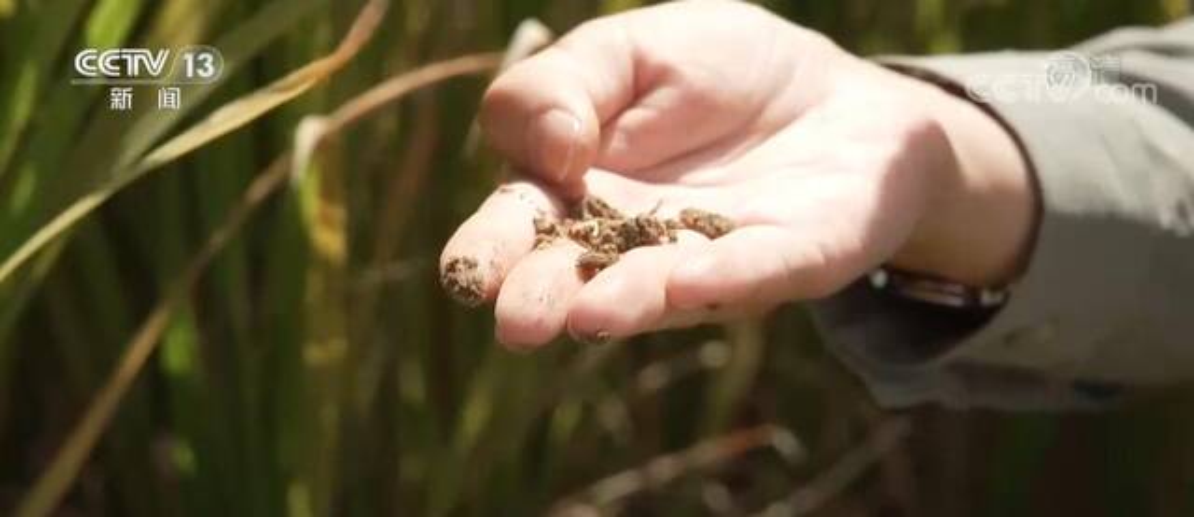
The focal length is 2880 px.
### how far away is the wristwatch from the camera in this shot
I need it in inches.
34.4 inches

